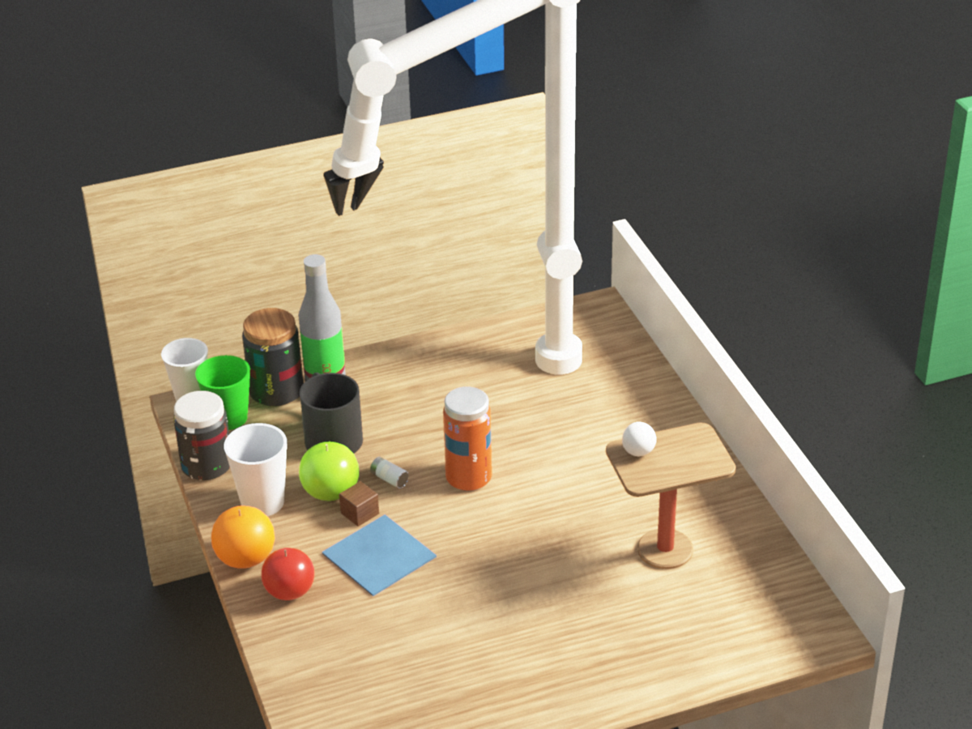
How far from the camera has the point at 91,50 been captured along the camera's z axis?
5.084 m

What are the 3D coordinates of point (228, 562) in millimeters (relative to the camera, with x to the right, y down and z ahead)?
(-335, 258, 2521)

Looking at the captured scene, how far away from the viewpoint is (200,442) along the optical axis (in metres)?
2.639

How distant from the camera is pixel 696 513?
2.618 meters

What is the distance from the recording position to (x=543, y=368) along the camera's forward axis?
2.856m

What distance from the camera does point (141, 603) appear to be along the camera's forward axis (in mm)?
3487

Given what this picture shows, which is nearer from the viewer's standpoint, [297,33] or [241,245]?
[241,245]

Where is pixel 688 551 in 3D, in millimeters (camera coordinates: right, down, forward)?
(266, 246, 2549)

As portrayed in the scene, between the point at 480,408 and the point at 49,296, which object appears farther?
the point at 49,296

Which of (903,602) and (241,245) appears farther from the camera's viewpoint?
(903,602)

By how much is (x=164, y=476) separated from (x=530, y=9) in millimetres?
1269

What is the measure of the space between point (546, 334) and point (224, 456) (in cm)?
50.8

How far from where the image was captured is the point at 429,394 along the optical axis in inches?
111.31

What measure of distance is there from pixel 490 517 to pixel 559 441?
185mm

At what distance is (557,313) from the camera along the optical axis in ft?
9.192

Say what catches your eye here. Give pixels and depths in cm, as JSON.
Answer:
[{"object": "jar", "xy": [273, 356], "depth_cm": 275.0}, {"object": "cup", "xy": [184, 364], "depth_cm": 282.8}]

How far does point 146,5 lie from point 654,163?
5.145ft

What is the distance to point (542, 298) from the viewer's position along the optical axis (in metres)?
3.440
